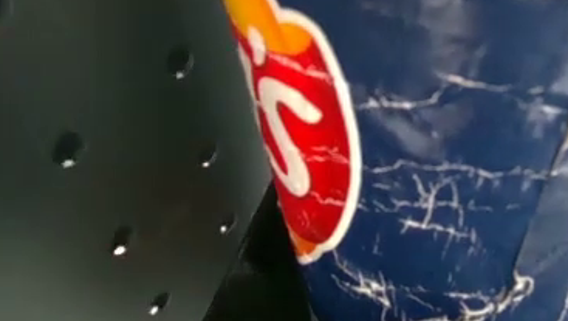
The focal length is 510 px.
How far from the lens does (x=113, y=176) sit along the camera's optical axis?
0.10 meters

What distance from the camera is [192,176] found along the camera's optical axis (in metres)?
0.11

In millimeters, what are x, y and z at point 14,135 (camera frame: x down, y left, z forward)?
(-3, 36, 76)

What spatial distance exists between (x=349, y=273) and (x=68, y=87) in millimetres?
51

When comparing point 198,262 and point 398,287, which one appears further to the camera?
point 198,262

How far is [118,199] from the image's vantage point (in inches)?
3.84

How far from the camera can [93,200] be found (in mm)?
93

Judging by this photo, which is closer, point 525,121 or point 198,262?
point 525,121

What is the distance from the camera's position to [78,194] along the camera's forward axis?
9.0 centimetres

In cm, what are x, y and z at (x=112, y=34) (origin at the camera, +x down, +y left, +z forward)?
(-2.0, 2.6, 8.5)

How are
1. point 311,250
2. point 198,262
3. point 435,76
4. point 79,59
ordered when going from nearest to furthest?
point 435,76 < point 311,250 < point 79,59 < point 198,262

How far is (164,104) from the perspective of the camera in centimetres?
10.0

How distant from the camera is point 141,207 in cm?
10.4

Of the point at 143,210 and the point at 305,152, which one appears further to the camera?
the point at 143,210

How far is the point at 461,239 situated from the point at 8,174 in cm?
6.3

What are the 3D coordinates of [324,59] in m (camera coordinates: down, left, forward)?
(-0.009, -0.004, 0.044)

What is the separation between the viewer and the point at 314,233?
59mm

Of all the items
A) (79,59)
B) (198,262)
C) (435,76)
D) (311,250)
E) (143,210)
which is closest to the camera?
(435,76)

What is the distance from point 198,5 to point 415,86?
0.07 m

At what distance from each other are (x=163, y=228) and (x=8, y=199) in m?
0.04

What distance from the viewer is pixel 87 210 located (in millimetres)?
92

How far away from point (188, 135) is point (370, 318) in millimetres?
60

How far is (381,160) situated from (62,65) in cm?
5.3
